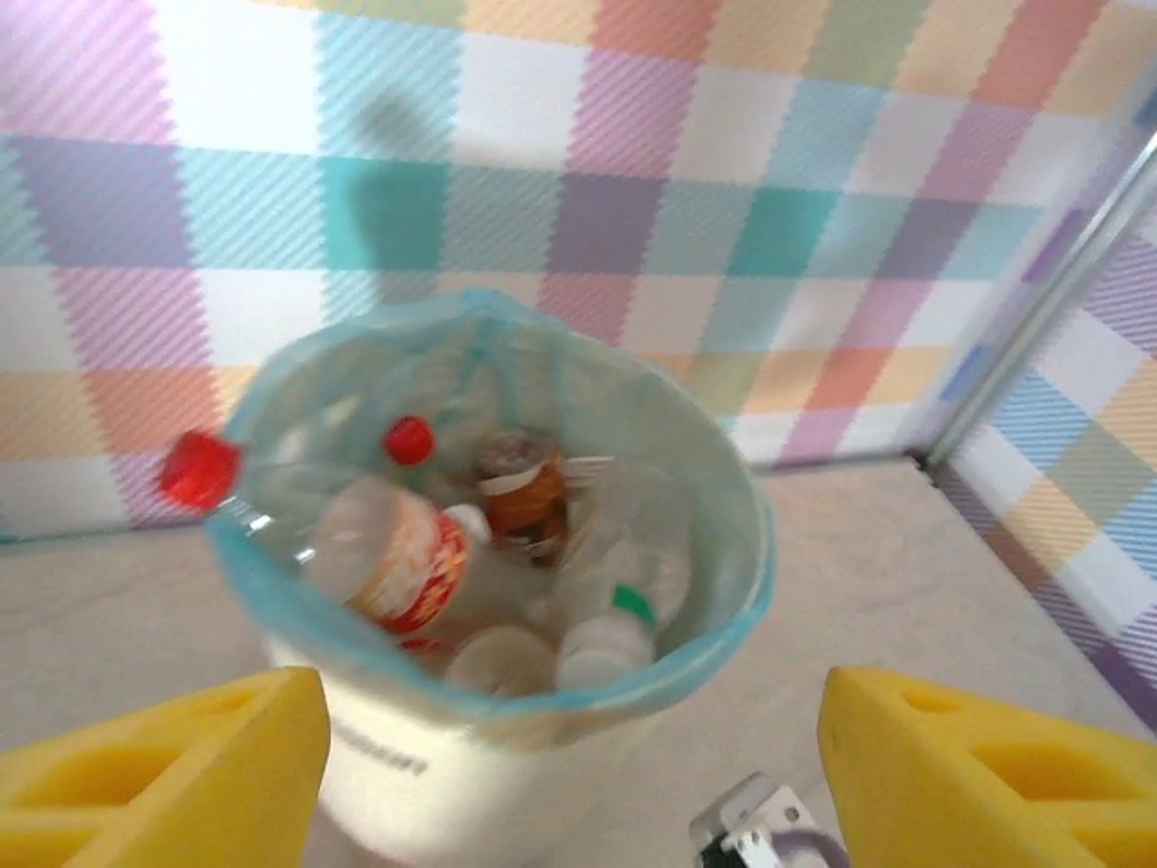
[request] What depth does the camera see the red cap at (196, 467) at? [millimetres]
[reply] 261 millimetres
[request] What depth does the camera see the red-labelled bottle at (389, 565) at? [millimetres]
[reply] 302 millimetres
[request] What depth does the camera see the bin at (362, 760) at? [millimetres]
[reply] 323 millimetres
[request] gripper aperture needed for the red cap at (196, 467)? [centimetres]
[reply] 2.6 centimetres
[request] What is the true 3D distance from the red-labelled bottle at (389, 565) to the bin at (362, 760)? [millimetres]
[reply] 98 millimetres
